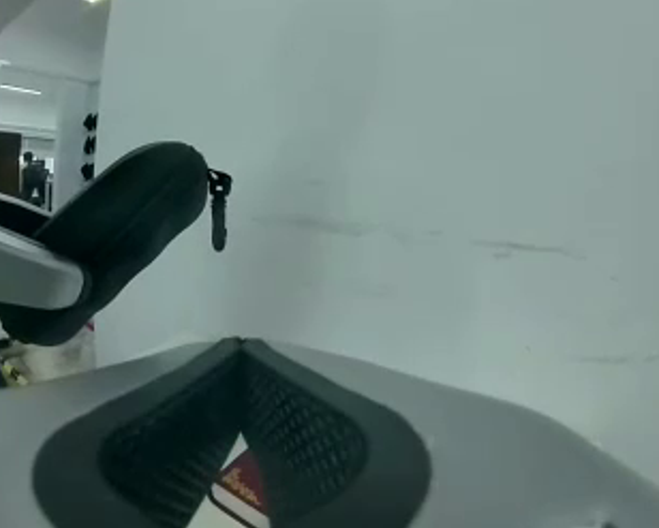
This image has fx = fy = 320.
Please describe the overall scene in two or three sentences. A gripper with dark, textured fingers is seen at the bottom of the view, facing a large, pale surface with several faint scuff marks. On the left, a dark, rounded object with a small strap-like piece hanging from its tip extends into view beside a light grey part. Behind it, at the far left, part of a room with ceiling lights is visible.
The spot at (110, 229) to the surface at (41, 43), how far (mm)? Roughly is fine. 4329
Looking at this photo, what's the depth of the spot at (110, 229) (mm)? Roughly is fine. 141
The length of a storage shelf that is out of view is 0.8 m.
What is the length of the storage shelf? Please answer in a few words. 0.8 m
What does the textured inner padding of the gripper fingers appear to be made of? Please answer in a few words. Black rubber or soft plastic
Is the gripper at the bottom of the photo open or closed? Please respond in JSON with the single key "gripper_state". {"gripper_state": "closed"}
